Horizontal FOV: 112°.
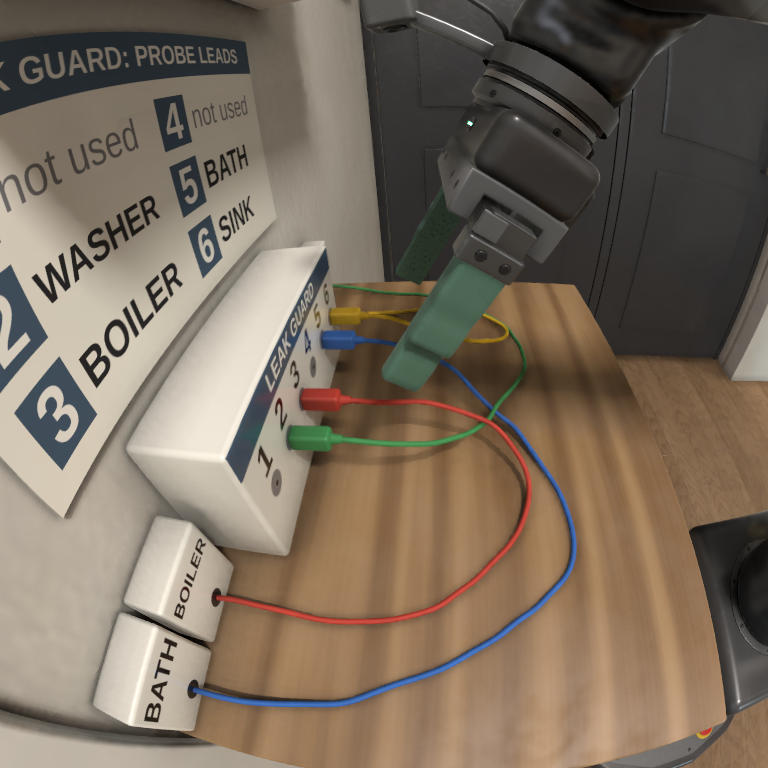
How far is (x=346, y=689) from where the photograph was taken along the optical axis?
0.185m

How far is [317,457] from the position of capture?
32.1 cm

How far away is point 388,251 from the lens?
1.372 meters

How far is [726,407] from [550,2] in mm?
1899

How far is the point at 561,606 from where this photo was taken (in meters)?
0.210

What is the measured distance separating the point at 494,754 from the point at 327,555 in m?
0.176

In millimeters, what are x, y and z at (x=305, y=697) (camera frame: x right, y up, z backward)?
(-48, -190, -181)

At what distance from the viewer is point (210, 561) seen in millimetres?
218

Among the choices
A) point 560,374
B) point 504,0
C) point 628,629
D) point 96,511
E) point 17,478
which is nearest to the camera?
point 17,478

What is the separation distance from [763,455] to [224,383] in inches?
74.68

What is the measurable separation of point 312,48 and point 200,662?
0.760 meters

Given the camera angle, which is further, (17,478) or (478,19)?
(478,19)

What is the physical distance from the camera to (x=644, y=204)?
1.103m

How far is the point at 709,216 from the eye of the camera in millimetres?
1056

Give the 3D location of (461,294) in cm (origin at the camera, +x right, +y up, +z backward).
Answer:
(3.1, 3.5, -15.0)

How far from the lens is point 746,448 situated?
1109 mm

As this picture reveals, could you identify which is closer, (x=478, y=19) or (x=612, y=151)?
(x=478, y=19)

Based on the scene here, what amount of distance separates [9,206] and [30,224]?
1.4 cm

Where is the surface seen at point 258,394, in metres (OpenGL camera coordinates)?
(-0.071, -0.006, -0.215)

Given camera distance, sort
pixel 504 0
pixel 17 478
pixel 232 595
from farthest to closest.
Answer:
pixel 504 0
pixel 232 595
pixel 17 478

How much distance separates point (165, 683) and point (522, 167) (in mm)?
298

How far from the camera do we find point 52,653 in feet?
0.344

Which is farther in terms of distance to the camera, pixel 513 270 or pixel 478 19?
pixel 478 19
